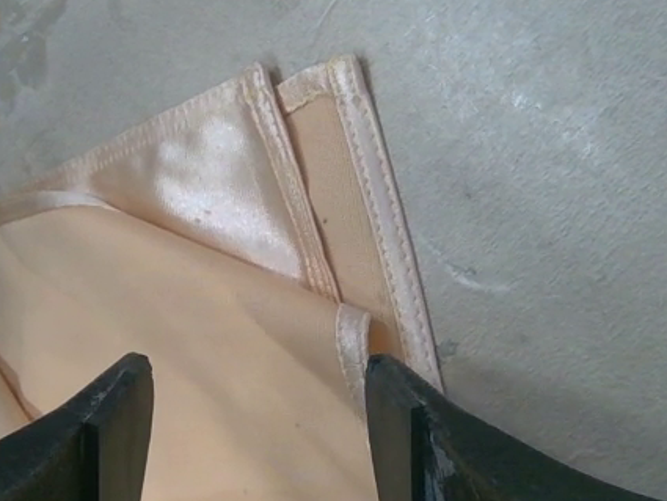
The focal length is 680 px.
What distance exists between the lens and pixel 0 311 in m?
0.258

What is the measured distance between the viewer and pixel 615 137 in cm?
14.2

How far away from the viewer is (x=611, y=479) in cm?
14.5

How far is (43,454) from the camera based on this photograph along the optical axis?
0.084 m

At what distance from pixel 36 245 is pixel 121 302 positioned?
0.048m

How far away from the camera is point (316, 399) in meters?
0.181

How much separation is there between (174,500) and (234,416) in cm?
4.1

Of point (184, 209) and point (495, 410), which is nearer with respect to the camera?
point (495, 410)

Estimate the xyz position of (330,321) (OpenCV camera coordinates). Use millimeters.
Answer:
(-1, 18, 173)

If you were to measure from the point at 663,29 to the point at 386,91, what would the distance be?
58 mm

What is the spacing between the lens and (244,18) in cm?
18.7

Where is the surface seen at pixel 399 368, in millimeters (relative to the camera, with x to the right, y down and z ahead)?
(12, 23, 132)

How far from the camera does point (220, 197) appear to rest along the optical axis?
0.195m

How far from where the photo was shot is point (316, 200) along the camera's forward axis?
0.587ft

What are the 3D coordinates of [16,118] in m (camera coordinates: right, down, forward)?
(-0.118, -0.049, 0.245)

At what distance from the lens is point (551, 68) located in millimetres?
148

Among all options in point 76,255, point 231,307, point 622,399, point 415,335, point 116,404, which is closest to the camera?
point 116,404

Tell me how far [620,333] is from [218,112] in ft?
0.387

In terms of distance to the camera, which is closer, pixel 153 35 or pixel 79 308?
pixel 153 35

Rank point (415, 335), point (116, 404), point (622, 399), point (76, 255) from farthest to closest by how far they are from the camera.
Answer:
1. point (76, 255)
2. point (415, 335)
3. point (622, 399)
4. point (116, 404)

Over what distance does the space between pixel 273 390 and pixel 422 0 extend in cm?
10.6

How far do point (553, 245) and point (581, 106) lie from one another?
29mm

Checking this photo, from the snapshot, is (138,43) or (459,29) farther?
(138,43)
